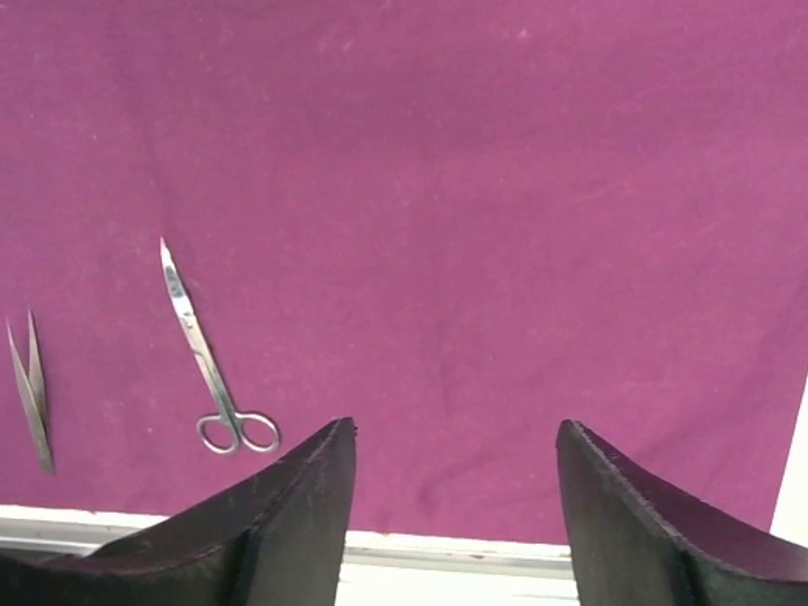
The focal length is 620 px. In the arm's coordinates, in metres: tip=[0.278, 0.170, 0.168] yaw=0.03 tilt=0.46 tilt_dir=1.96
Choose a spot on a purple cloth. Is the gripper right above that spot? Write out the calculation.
Purple cloth: at (467, 211)
Going straight down, the gripper lands at: (514, 256)
Error right in the picture ≈ -0.022 m
Error up in the picture ≈ 0.021 m
Picture right, in the arm's axes = (cos(yaw), sin(yaw)) = (cos(0.03), sin(0.03)) = (1.000, 0.030)
Picture up, in the arm's axes = (-sin(yaw), cos(yaw)) = (-0.030, 1.000)
Move = error right * picture right + error up * picture up = -0.022 * (1.000, 0.030) + 0.021 * (-0.030, 1.000) = (-0.023, 0.020) m
Goal = tip + move = (0.278, 0.170) + (-0.023, 0.020) = (0.255, 0.190) m
Length of the move = sqrt((-0.023)^2 + 0.020^2) = 0.030 m
Lined up (within 0.02 m)? 0.030 >= 0.02, so no
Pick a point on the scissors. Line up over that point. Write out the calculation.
Scissors: at (224, 416)
Going straight down, the gripper lands at: (514, 256)
Error right in the picture ≈ -0.168 m
Error up in the picture ≈ -0.106 m
Picture right, in the arm's axes = (cos(yaw), sin(yaw)) = (cos(0.03), sin(0.03)) = (1.000, 0.030)
Picture up, in the arm's axes = (-sin(yaw), cos(yaw)) = (-0.030, 1.000)
Move = error right * picture right + error up * picture up = -0.168 * (1.000, 0.030) + (-0.106) * (-0.030, 1.000) = (-0.165, -0.111) m
Goal = tip + move = (0.278, 0.170) + (-0.165, -0.111) = (0.113, 0.059) m
Length of the move = sqrt((-0.165)^2 + (-0.111)^2) = 0.199 m
Lined up already (within 0.02 m)? 0.199 >= 0.02, so no
